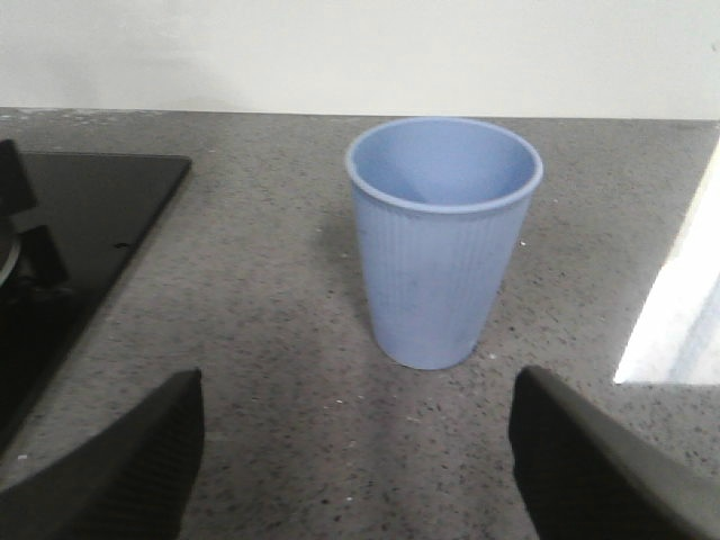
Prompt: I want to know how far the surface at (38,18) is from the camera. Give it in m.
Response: 0.482 m.

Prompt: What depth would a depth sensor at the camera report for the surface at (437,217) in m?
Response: 0.201 m.

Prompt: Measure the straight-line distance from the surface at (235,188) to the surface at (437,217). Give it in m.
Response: 0.251 m.

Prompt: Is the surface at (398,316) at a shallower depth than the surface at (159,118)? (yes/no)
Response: Yes.

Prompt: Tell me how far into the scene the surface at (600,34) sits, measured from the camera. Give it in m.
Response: 0.453 m.

